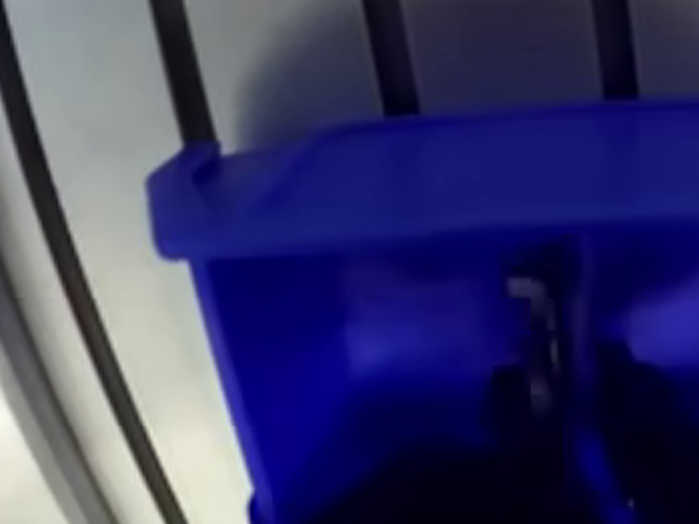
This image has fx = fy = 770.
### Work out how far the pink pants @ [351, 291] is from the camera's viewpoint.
I don't see any pink pants in this image.

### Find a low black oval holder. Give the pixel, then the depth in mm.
I don't see a low black oval holder.

### Point to the blue bin.
[297, 215]

